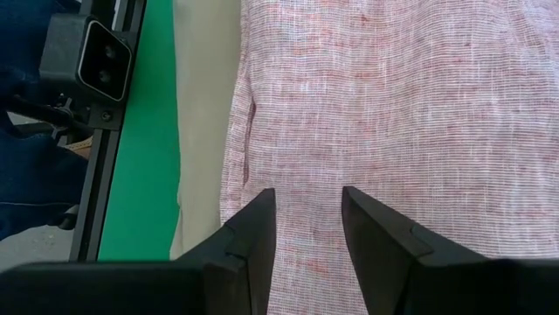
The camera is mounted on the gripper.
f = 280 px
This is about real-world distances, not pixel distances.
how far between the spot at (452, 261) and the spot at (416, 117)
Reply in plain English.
~109 mm
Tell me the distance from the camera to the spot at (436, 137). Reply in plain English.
The depth is 145 mm.
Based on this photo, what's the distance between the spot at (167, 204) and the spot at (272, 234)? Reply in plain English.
Best guess: 141 mm.
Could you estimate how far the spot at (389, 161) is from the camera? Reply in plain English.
Estimated at 156 mm.
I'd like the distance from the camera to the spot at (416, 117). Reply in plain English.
Looks like 152 mm.
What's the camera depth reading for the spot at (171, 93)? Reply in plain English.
About 225 mm from the camera.
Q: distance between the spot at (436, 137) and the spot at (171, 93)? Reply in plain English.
Close to 188 mm.
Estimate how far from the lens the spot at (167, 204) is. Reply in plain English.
Estimated at 214 mm.
